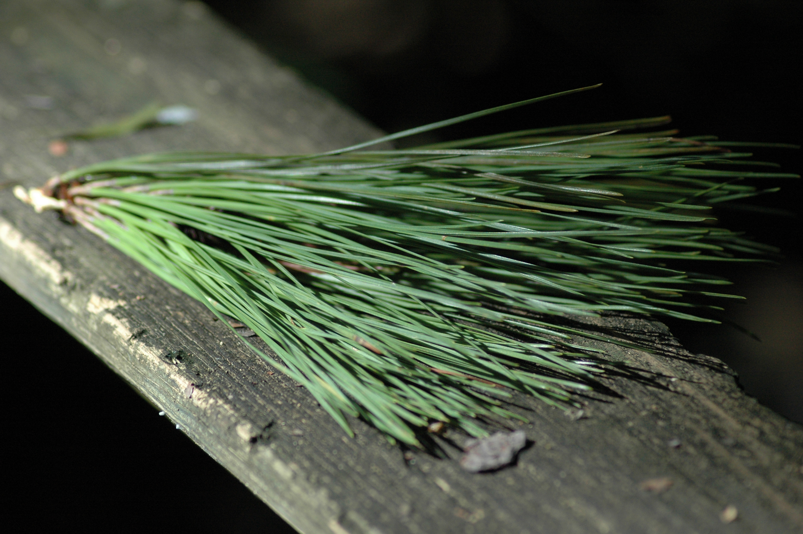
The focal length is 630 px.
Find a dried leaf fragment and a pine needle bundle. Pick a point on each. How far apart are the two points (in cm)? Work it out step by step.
Dried leaf fragment: at (492, 451), depth: about 9.8 cm
Pine needle bundle: at (427, 256), depth: about 12.3 cm
Difference in the image plane: about 3.2 cm
Depth difference = 12.3 - 9.8 = 2.5 cm
Straight-line distance = sqrt(difference in the image plane^2 + depth difference^2) = sqrt(3.2^2 + 2.5^2) = 4.1 cm
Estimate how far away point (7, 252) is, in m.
0.146
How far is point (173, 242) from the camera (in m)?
0.128
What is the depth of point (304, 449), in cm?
10.1
